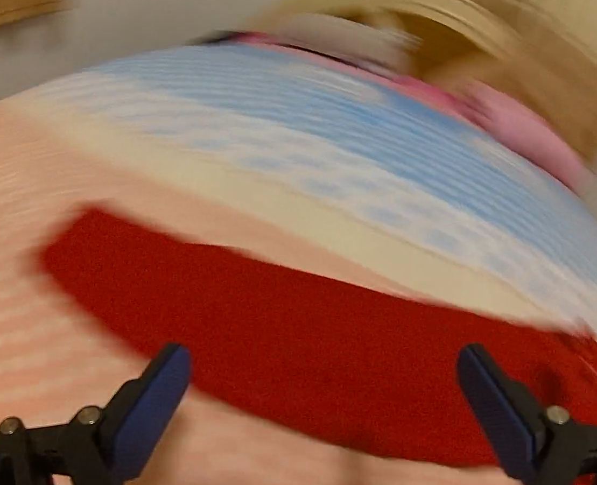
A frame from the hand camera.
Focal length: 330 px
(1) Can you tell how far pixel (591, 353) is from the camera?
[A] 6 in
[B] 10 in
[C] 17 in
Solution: B
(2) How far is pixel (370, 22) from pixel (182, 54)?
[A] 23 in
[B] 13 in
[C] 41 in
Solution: C
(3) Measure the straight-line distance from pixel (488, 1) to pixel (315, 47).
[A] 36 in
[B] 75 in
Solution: A
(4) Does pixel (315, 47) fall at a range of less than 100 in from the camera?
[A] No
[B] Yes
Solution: B
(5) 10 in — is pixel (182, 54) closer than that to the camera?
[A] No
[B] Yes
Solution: A
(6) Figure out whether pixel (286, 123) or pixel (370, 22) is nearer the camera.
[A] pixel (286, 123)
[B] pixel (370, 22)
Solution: A
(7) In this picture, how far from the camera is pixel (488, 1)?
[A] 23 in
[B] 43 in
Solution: B
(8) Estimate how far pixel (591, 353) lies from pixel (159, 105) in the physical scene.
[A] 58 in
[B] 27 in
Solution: B
